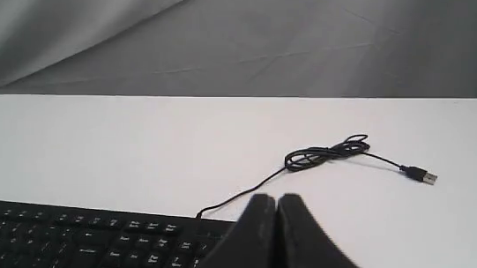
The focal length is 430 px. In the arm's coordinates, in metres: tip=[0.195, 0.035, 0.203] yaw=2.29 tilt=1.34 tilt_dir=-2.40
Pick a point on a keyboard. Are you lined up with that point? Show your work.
Keyboard: at (70, 267)
Spot straight below the gripper: below the image
Gap right in the image ≈ -0.193 m
Gap up in the image ≈ 0.174 m
Image right, in the arm's axes = (cos(yaw), sin(yaw)) = (cos(2.29), sin(2.29)) = (-0.659, 0.752)
Image up, in the arm's axes = (-sin(yaw), cos(yaw)) = (-0.752, -0.659)
Move = gap right * image right + gap up * image up = -0.193 * (-0.659, 0.752) + 0.174 * (-0.752, -0.659) = (-0.004, -0.260) m
Goal = tip + move = (0.195, 0.035) + (-0.004, -0.260) = (0.191, -0.225) m
Length of the move = sqrt((-0.004)^2 + (-0.260)^2) = 0.260 m
Lined up (within 0.02 m)? 0.260 >= 0.02, so no
